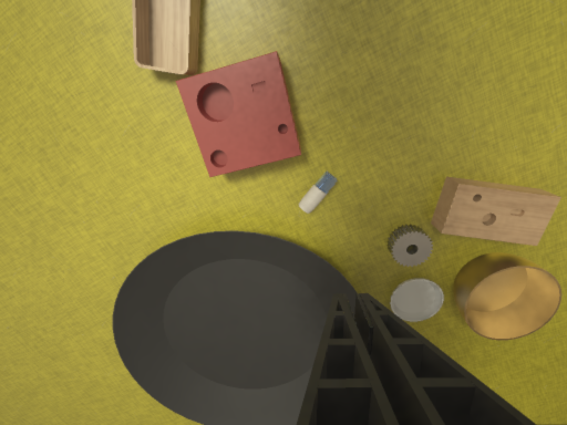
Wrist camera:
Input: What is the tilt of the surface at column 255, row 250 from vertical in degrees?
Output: 61
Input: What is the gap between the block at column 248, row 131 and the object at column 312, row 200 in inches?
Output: 1.2
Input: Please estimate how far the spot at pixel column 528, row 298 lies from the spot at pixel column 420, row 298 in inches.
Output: 3.9
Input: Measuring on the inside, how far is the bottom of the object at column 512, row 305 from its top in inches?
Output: 1.3
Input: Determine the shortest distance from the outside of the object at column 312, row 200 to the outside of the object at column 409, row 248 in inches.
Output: 2.9
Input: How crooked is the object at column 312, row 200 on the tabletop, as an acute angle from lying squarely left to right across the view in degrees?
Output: 53
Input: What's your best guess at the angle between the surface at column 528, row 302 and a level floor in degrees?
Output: 77
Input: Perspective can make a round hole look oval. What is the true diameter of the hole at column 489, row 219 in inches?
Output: 0.4
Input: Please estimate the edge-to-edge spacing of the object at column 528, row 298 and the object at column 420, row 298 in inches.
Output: 0.4
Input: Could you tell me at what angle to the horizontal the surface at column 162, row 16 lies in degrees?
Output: 0
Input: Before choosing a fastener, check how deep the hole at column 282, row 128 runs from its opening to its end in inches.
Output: 0.4
